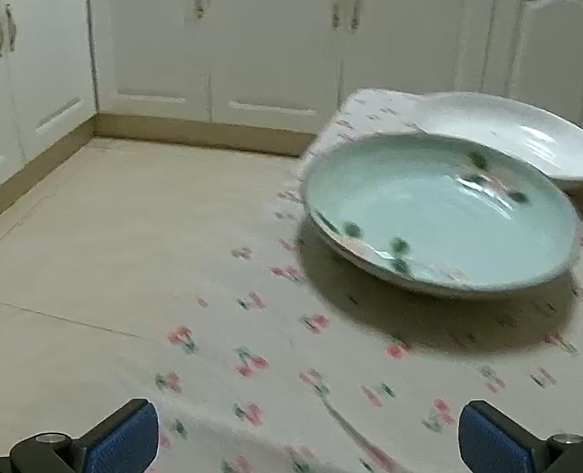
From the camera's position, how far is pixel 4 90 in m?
1.218

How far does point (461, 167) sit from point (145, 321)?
2.605ft

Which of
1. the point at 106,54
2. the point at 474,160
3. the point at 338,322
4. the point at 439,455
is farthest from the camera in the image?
the point at 106,54

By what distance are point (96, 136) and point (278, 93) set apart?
2.194 ft

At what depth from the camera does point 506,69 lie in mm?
1468

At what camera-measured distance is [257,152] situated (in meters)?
1.776

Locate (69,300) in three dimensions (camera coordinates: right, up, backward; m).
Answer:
(-0.483, -0.133, -1.128)

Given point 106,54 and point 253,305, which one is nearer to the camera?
point 253,305

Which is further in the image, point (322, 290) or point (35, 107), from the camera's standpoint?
point (35, 107)

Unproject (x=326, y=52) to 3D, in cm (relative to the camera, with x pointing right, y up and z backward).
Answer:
(9.9, 54.1, -155.7)

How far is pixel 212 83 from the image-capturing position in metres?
1.673

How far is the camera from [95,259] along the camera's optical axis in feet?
4.133

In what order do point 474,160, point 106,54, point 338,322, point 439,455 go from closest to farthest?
point 439,455, point 338,322, point 474,160, point 106,54

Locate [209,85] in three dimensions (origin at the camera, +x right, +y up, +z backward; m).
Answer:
(-0.260, 0.475, -1.679)

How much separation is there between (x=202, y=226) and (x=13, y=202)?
57.0 centimetres

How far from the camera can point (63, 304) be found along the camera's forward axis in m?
1.115

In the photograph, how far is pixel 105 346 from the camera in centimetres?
102.0

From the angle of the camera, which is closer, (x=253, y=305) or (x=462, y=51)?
(x=253, y=305)

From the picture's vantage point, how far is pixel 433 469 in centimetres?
25.5

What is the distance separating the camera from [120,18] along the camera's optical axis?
160.8 centimetres

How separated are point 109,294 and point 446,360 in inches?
37.87

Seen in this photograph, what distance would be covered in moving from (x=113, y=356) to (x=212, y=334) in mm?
731

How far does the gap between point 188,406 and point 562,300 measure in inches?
10.70
